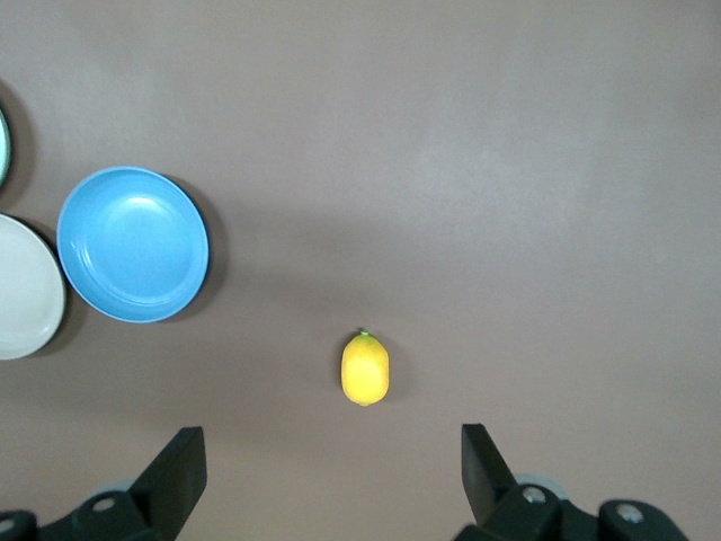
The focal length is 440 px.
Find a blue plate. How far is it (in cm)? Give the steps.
Location: (131, 230)
Endpoints: (132, 167), (132, 321)
Span in the image = 321 − 167 = 154 px
Actual span ≈ 19.6 cm
Distance from the camera = focal length × actual span / span in the image = 440 × 19.6 / 154 = 56.0 cm
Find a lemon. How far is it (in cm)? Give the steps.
Location: (364, 366)
Endpoints: (365, 331), (365, 405)
Span in the image = 405 − 331 = 74 px
Actual span ≈ 8.7 cm
Distance from the camera = focal length × actual span / span in the image = 440 × 8.7 / 74 = 51.7 cm
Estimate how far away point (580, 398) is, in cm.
55.7
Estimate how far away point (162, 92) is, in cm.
53.6
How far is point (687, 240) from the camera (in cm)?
51.7
